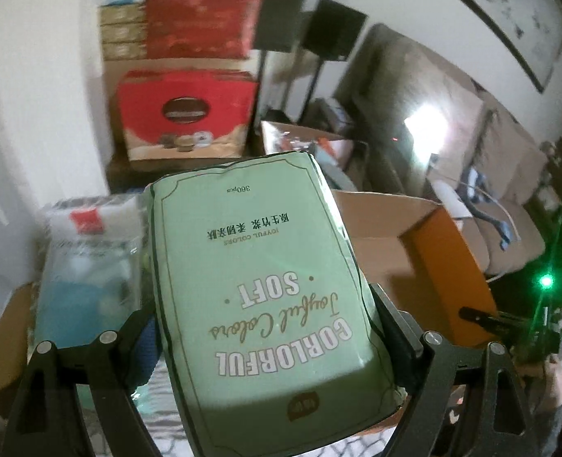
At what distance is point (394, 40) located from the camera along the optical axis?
2.462 feet

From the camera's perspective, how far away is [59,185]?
0.337 metres

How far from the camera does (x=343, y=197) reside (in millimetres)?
303

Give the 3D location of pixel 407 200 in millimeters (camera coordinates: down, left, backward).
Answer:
(-39, -185, -337)

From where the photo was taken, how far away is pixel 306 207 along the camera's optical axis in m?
0.100

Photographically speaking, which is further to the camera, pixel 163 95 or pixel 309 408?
pixel 163 95

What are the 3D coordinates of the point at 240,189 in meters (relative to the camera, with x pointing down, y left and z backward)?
(-0.016, 0.016, -0.100)

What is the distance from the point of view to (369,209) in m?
0.333

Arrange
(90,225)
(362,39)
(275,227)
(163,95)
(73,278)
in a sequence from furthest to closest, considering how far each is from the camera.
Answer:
(362,39) → (163,95) → (90,225) → (73,278) → (275,227)

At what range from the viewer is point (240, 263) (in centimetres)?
8.8

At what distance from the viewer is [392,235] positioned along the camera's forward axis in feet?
1.324

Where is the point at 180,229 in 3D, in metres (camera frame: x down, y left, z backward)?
(0.001, 0.038, -0.091)

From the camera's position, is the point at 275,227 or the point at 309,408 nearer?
the point at 309,408

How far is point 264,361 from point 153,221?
68mm

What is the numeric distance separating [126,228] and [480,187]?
57.29 inches

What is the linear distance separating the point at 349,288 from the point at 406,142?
0.705m

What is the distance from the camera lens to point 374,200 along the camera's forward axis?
32.0 cm

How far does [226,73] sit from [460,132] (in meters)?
1.030

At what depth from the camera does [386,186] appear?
2.337 ft

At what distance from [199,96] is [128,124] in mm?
195

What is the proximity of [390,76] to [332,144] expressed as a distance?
1.349ft

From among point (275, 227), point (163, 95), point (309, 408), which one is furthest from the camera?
point (163, 95)

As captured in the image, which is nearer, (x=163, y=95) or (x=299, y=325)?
(x=299, y=325)
